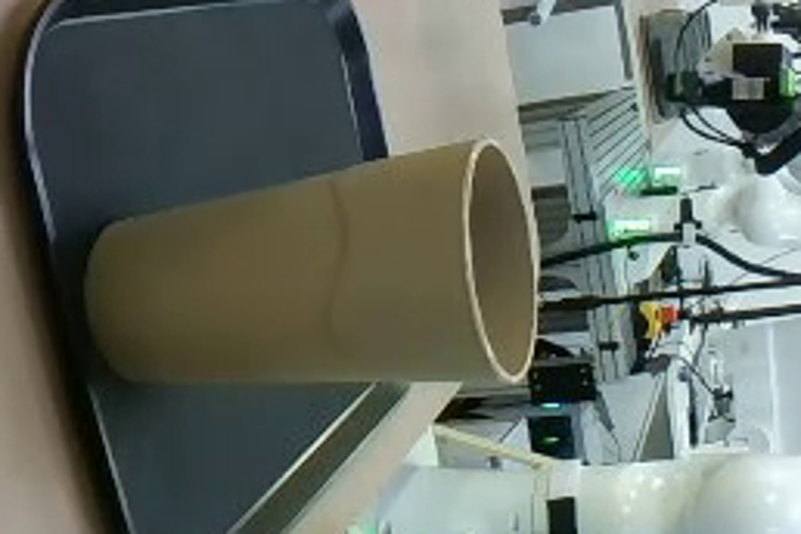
Prompt: How far apart, point to point, are the black tray seen at column 197, row 85 and the cup seen at column 383, row 271? [mm] Format: JSON
Response: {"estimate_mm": 190}

Prompt: Looking at this photo, is the black tray seen at column 197, row 85 or the cup seen at column 383, row 271 farther from where the picture was taken? Format: JSON
Response: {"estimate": "black tray"}

Prompt: What would the cup seen at column 383, row 271 measure tip to tip? [mm] Format: JSON
Response: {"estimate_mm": 171}

Prompt: What's the minimum gripper opening that fits around the cup seen at column 383, row 271? [mm] Format: JSON
Response: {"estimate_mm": 71}

